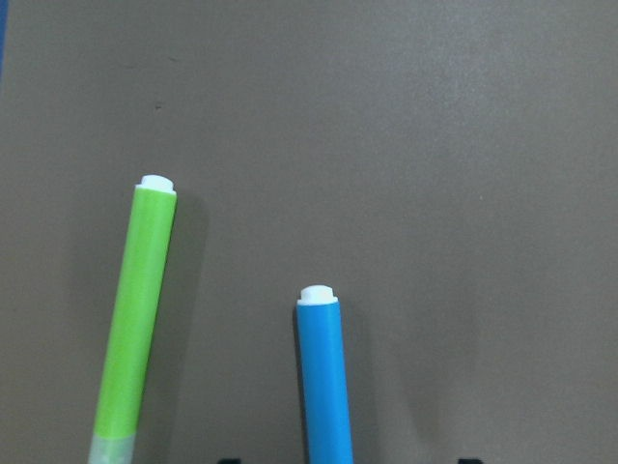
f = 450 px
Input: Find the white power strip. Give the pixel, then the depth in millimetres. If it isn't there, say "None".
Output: None
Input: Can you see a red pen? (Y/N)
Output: N
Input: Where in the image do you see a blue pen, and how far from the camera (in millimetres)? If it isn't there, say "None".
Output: (323, 378), 158 millimeters
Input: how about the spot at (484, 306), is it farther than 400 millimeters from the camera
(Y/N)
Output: N
